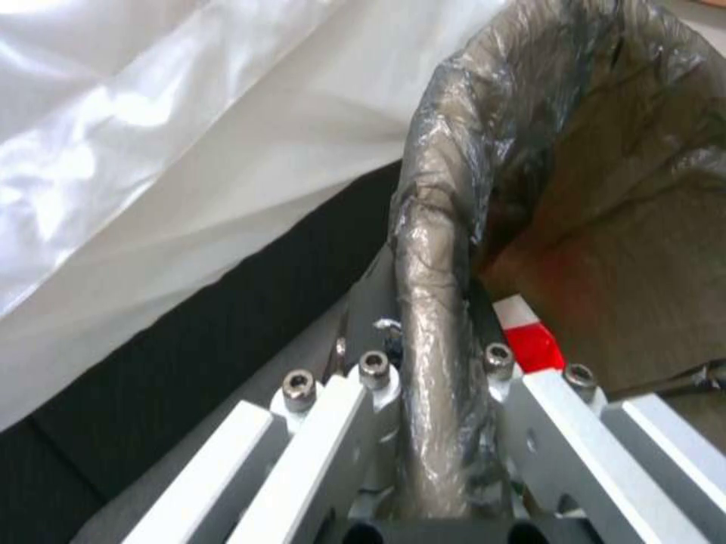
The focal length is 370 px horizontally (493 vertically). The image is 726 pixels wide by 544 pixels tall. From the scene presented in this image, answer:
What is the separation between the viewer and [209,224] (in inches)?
10.02

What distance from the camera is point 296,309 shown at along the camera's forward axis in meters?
0.40

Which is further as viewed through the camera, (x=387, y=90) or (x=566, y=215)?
(x=387, y=90)

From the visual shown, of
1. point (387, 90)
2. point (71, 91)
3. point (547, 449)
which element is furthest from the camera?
point (387, 90)

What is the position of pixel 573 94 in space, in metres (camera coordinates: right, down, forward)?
(0.087, -0.056, 0.150)

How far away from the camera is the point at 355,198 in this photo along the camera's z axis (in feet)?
1.24

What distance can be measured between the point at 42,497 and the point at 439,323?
0.39m

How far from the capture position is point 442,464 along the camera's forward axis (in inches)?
3.34

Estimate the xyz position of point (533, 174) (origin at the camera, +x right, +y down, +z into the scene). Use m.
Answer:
(0.079, -0.035, 0.170)

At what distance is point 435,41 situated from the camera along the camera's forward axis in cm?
35.3

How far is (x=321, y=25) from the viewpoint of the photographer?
0.747 feet

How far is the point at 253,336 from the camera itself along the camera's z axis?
0.38 metres

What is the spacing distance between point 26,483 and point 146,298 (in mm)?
180

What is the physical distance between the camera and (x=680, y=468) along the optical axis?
71 mm

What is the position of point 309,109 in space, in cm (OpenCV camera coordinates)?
(-3.8, -9.1, 26.9)

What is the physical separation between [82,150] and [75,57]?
0.03 meters

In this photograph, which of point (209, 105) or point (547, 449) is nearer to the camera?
point (547, 449)

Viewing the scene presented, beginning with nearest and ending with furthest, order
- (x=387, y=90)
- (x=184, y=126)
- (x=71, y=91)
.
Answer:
(x=71, y=91), (x=184, y=126), (x=387, y=90)

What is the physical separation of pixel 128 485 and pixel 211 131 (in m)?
0.30

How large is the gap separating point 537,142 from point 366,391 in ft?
0.38

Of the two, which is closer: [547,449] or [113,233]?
[547,449]

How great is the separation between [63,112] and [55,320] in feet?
0.34

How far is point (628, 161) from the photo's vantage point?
0.608 ft
